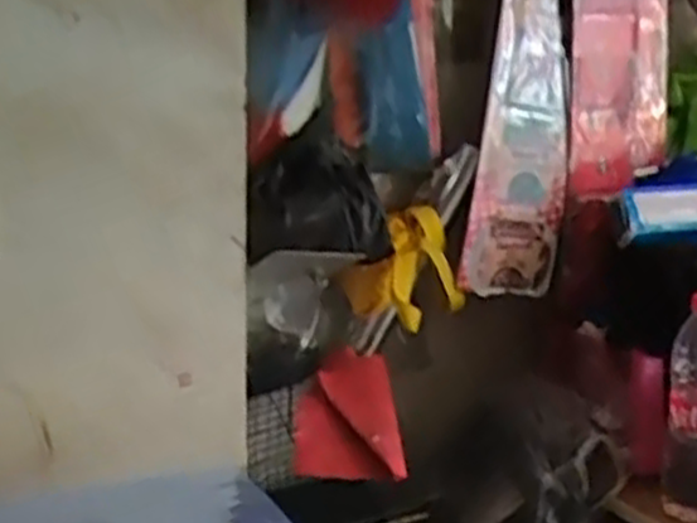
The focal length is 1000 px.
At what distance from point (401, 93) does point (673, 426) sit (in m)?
0.501

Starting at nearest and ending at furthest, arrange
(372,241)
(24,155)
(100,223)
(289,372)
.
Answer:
(24,155)
(100,223)
(372,241)
(289,372)

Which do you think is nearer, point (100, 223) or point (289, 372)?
point (100, 223)

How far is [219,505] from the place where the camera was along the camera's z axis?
846mm

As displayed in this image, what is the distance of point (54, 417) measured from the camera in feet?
3.156

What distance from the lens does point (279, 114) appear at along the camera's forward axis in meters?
1.077

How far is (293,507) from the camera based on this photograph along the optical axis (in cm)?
125.7

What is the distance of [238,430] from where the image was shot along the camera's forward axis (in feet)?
3.563

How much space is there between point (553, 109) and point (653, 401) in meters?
0.393

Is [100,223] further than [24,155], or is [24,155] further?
[100,223]

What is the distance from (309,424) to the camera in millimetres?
1083

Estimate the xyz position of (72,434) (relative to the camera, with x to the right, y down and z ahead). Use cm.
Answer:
(-26.6, 16.7, 97.7)

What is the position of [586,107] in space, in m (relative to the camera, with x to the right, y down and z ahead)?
(0.306, -0.197, 1.266)

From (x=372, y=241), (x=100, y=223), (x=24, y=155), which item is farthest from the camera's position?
(x=372, y=241)

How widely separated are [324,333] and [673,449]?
437mm

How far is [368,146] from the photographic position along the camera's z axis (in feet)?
3.955

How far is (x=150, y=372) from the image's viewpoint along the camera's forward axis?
99.2 cm

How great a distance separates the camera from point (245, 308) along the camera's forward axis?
1.062 metres

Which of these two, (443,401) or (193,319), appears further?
(443,401)

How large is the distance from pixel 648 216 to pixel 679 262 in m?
0.073

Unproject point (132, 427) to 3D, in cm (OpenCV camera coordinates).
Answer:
(-21.4, 16.6, 100.4)

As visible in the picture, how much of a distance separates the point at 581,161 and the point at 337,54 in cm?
36.9

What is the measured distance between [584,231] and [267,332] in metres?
0.444
